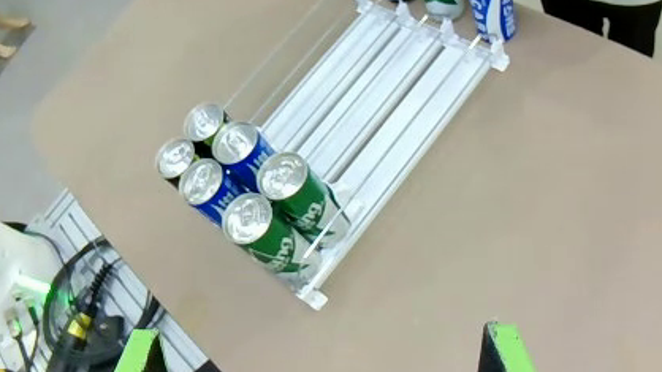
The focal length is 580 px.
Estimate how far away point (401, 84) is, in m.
0.723
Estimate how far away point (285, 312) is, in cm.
63.1
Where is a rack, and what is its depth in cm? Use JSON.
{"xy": [365, 100], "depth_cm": 72.9}
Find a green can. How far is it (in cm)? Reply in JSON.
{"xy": [252, 227], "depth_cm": 52.6}
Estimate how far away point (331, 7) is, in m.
0.842
